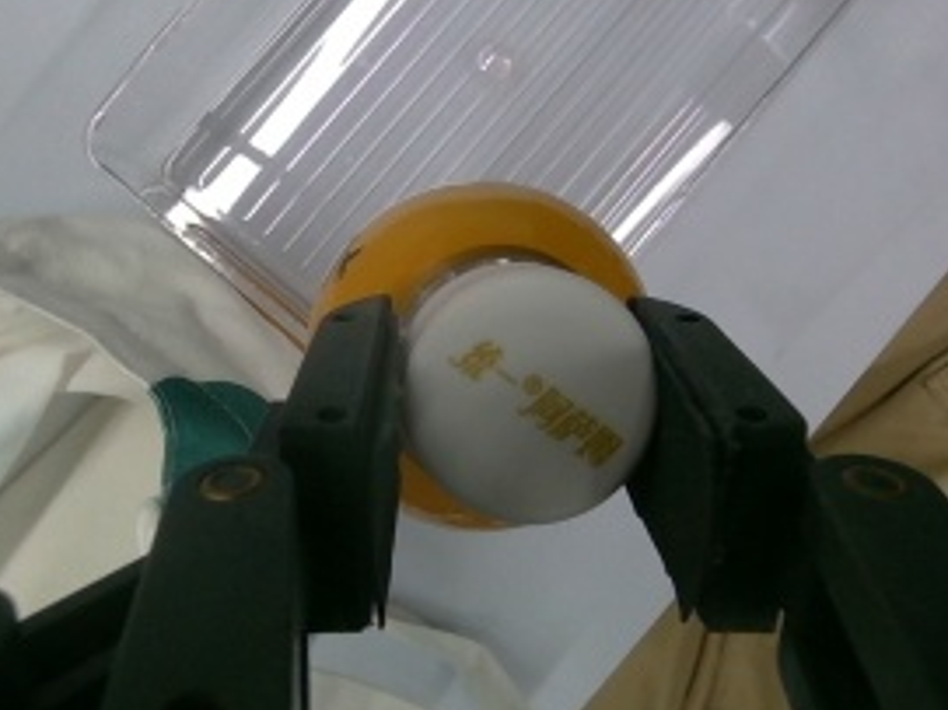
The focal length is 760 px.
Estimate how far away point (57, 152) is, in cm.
29.9
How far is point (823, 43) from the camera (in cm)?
32.7
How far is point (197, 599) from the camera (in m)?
0.056
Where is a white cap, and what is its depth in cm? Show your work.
Pixel: (526, 348)
Edge pixels: (529, 264), (529, 522)
Span in the image = 522 - 264 = 258 px
Real span: about 3.2 cm
Depth = focal length * real span / span in the image = 760 * 3.2 / 258 = 9.4 cm
